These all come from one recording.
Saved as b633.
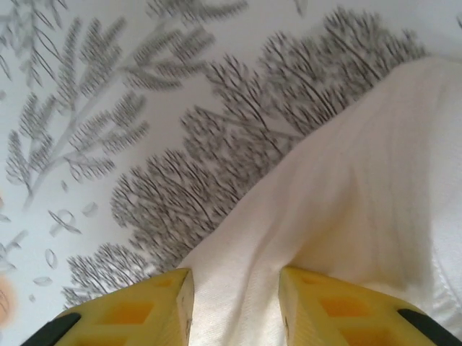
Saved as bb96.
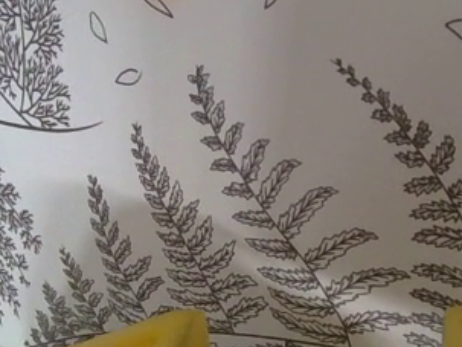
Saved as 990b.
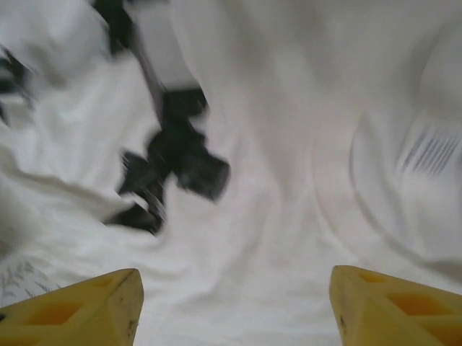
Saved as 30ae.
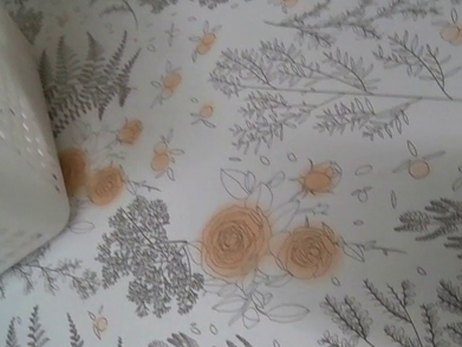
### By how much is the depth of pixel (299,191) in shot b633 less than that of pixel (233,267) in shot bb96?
0.030 m

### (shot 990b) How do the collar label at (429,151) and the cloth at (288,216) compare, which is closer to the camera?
the collar label

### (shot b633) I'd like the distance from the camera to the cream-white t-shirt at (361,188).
0.081 m

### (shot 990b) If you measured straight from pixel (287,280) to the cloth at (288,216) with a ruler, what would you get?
0.051 m

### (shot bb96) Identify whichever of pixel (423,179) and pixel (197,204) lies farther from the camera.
pixel (197,204)

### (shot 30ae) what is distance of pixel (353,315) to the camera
0.198 m

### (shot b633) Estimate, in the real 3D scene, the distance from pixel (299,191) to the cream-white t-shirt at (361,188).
0.018 m

